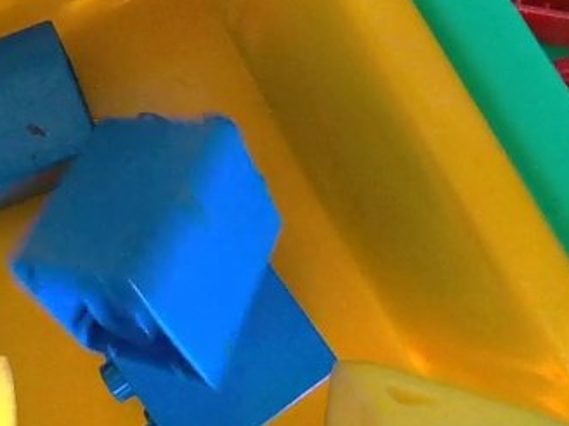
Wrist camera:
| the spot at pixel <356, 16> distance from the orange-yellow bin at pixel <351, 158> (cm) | 4.3 |
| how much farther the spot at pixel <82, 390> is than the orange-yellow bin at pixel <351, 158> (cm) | 2.2 |
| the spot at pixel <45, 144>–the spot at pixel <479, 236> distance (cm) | 8.7 |
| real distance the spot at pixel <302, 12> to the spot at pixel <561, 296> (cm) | 6.3 |
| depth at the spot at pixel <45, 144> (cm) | 14.1 |
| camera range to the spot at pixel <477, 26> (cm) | 10.8 |
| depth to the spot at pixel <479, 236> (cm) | 11.0 |
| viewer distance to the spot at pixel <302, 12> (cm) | 12.6 |
